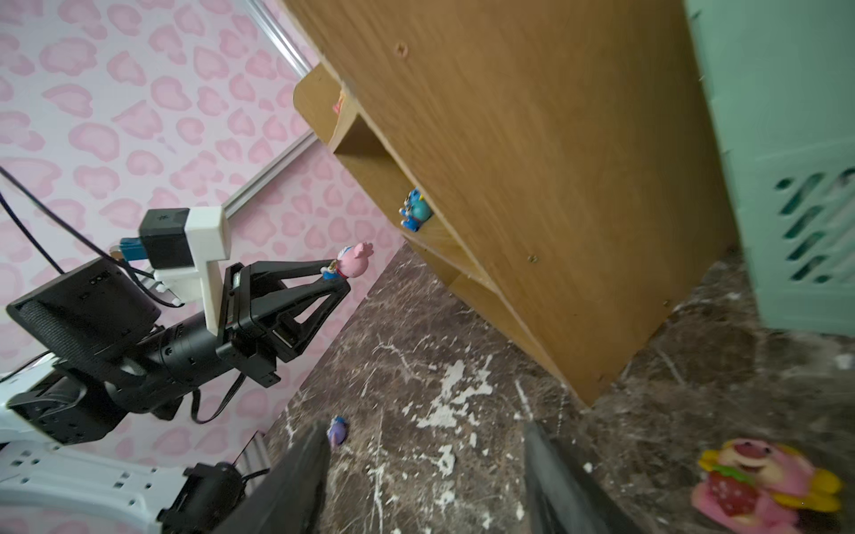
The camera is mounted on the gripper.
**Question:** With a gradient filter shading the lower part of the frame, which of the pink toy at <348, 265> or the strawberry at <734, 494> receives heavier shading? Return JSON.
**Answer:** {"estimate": "the strawberry"}

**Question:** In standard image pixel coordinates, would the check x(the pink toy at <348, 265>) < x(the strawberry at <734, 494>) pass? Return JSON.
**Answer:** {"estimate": "yes"}

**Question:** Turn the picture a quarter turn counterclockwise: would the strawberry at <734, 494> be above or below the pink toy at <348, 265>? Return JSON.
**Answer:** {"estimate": "above"}

